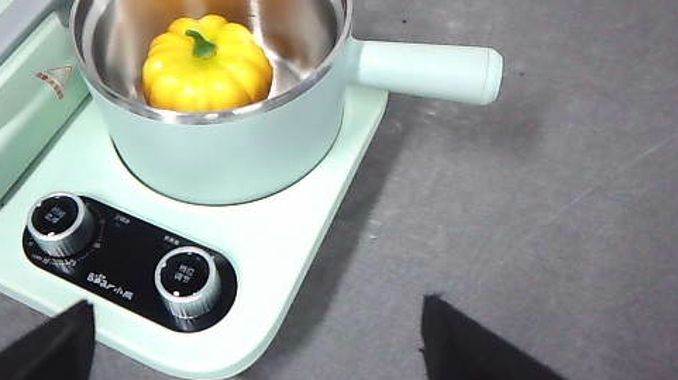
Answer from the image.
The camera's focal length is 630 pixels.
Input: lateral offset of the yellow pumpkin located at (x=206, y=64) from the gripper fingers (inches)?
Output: left: 1.1
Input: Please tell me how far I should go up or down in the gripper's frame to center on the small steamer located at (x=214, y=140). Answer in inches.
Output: down: 1.3
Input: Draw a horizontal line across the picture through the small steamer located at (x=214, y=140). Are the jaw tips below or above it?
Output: below
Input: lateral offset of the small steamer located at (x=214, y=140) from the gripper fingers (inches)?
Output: left: 0.8
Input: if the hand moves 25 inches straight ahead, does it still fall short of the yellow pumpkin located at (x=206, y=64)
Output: nope
